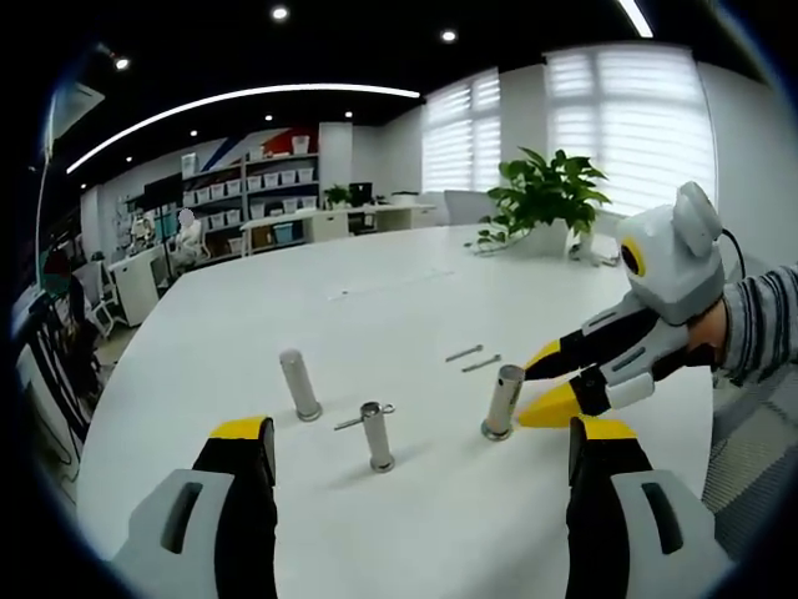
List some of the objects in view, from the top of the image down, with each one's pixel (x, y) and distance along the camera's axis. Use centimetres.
white window blind: [461, 120]; 303.1 cm
white storage bin: [299, 144]; 394.9 cm
white storage bin: [287, 177]; 406.1 cm
white storage bin: [272, 180]; 393.4 cm
white storage bin: [253, 182]; 377.4 cm
black computer monitor: [360, 194]; 342.7 cm
green potted plant: [337, 195]; 298.5 cm
green potted plant: [540, 200]; 69.8 cm
gray office chair: [464, 207]; 135.8 cm
white storage bin: [233, 216]; 379.4 cm
white desk: [321, 226]; 258.9 cm

